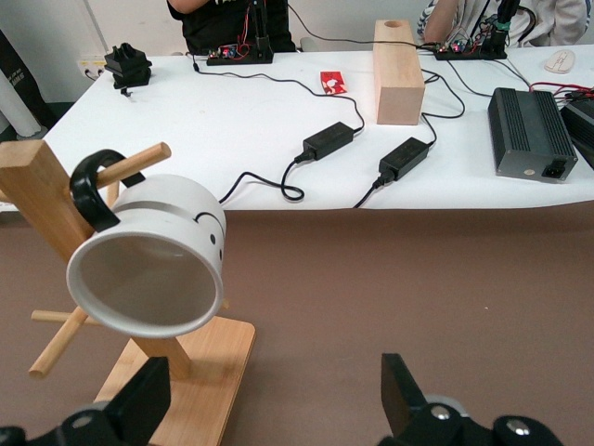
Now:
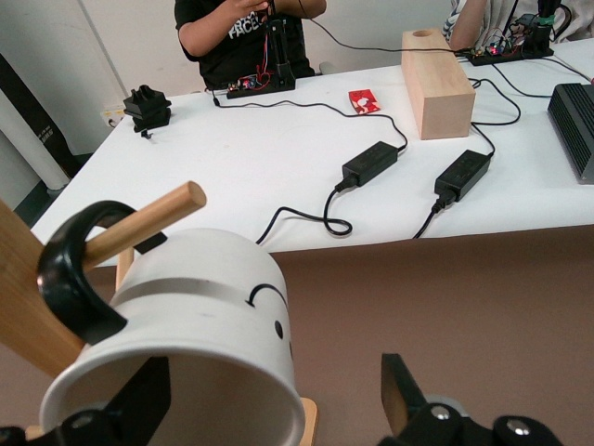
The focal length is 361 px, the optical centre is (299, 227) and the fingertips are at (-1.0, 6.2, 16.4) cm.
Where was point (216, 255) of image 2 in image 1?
[177, 191]
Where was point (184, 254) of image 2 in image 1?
[156, 188]
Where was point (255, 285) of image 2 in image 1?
[200, 212]
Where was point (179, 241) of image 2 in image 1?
[153, 180]
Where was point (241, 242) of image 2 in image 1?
[196, 186]
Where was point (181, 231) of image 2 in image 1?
[155, 175]
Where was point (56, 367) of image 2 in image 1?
[68, 253]
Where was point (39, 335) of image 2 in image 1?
[63, 229]
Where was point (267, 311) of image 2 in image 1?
[206, 227]
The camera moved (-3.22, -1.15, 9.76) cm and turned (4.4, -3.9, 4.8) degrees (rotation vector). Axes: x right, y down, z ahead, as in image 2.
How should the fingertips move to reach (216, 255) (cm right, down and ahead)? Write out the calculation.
Match in image 1: (177, 191)
Lens distortion: small
Corrected for the turn = (177, 191) rotated by (-4.4, 3.9, -4.8) degrees = (203, 228)
Shift in y = 228 - 255 = -27 px
Pixels from centre = 228 - 227 = 1 px
Depth = (focal length × move down - pixels from centre × move ahead) / shift = (361 × (-1.15) - 1 × 9.76) / (-27) = (-415.15 - 9.76) / (-27) = -424.91 / (-27) = 15.7 cm
Right of the camera = (x - centre x) × depth / focal length = (216 - 299) × 15.7 / 361 = -3.6 cm
Down from the camera = (y - centre y) × depth / focal length = (255 - 227) × 15.7 / 361 = 1.2 cm
Offset = (right, down, depth) - fingertips = (-3.6, 1.2, 15.7) - (-1.0, 6.2, 16.4) = (-2.6, -5.0, -0.7) cm
Is that point where the fingertips would close? no
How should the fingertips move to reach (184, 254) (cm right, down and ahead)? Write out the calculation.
Match in image 1: (156, 188)
Lens distortion: small
Corrected for the turn = (156, 188) rotated by (-4.4, 3.9, -4.8) degrees = (183, 227)
Shift in y = 227 - 254 = -27 px
Pixels from centre = 227 - 227 = 0 px
Depth = (focal length × move down - pixels from centre × move ahead) / shift = (361 × (-1.15) - 0 × 9.76) / (-27) = (-415.15 - 0) / (-27) = -415.15 / (-27) = 15.4 cm
Right of the camera = (x - centre x) × depth / focal length = (184 - 299) × 15.4 / 361 = -4.9 cm
Down from the camera = (y - centre y) × depth / focal length = (254 - 227) × 15.4 / 361 = 1.2 cm
Offset = (right, down, depth) - fingertips = (-4.9, 1.2, 15.4) - (-1.0, 6.2, 16.4) = (-3.9, -5.0, -1.0) cm
Is that point where the fingertips would close? no
